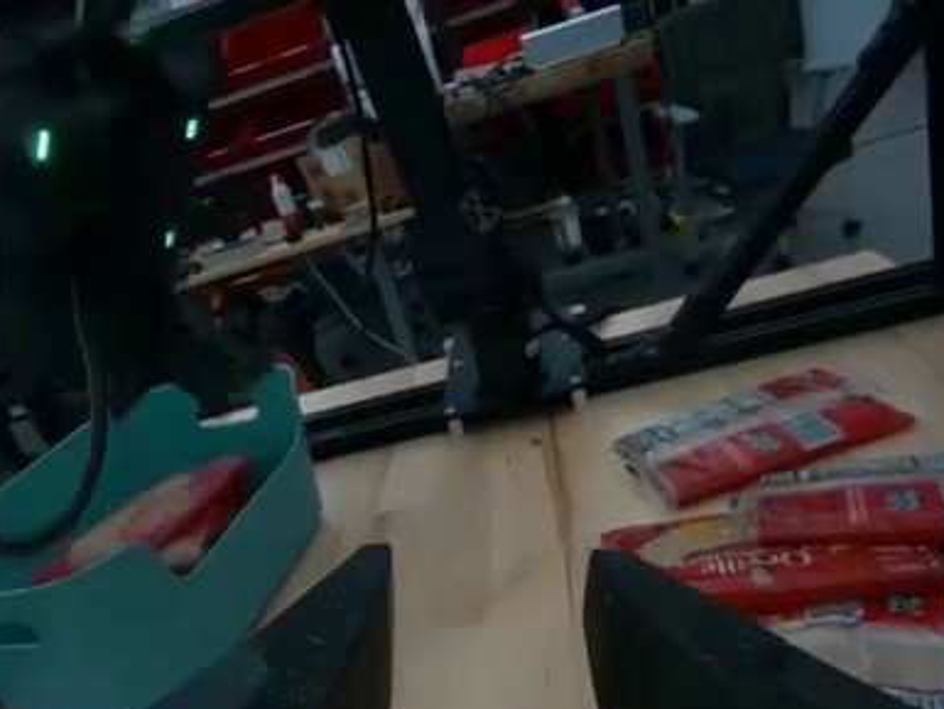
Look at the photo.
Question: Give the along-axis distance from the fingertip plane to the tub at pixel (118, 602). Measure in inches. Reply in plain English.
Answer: To be level with the tub at pixel (118, 602), the gripper must still advance 10.5 in.

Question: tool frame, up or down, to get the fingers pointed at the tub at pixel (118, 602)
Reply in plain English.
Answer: In the gripper frame, pointing straight at the tub at pixel (118, 602) requires the gripper to move down.

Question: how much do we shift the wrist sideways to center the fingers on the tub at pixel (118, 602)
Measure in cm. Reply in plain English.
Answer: Compared with the fingertips, the tub at pixel (118, 602) sits off to the side by 17.4 cm left.

